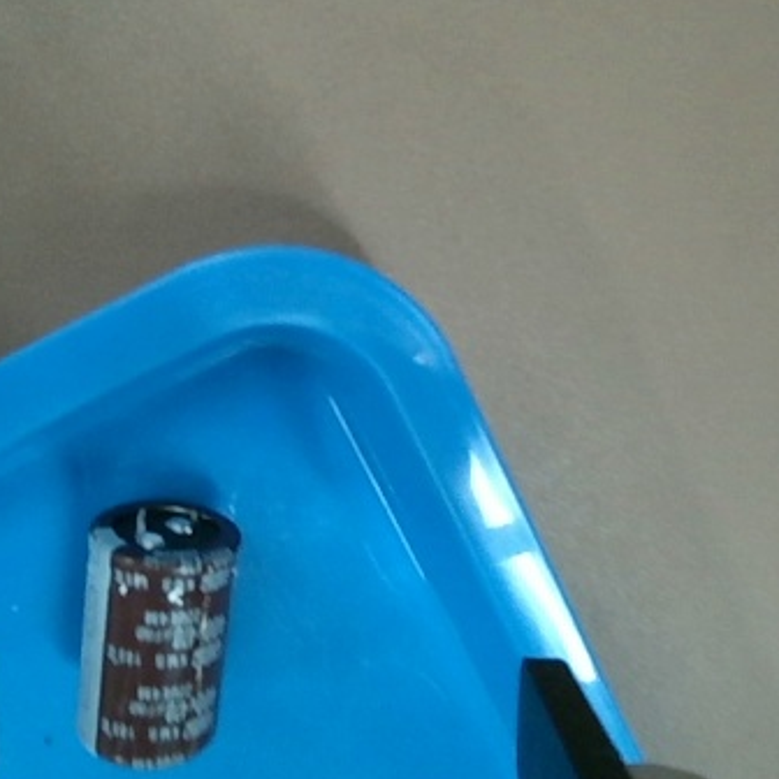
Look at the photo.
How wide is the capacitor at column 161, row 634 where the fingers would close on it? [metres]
0.03 m

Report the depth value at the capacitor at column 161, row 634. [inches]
7 in

